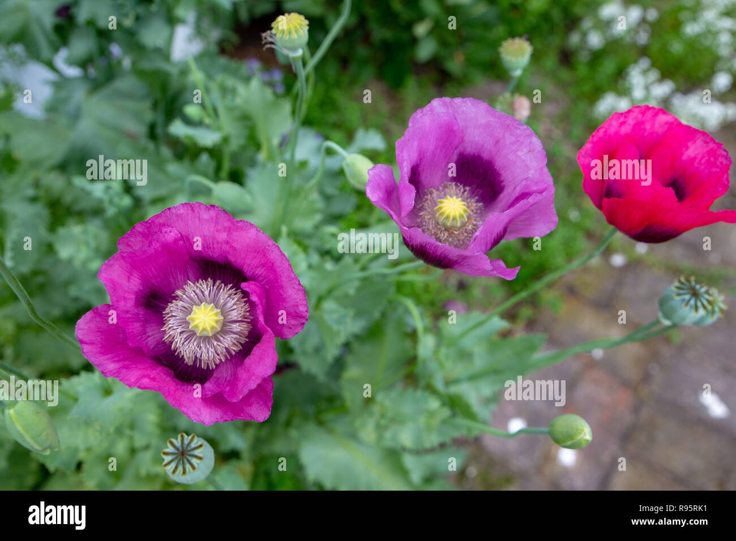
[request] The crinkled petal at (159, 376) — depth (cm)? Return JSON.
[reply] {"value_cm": 32.4}
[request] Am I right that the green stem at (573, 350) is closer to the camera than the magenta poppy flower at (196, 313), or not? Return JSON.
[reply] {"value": false}
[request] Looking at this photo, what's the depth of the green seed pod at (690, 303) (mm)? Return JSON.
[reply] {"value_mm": 381}
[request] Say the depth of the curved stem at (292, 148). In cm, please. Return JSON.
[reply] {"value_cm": 38.4}
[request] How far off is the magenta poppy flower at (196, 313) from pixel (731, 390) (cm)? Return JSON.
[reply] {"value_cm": 53.8}
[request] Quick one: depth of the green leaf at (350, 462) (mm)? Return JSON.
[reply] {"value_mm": 549}
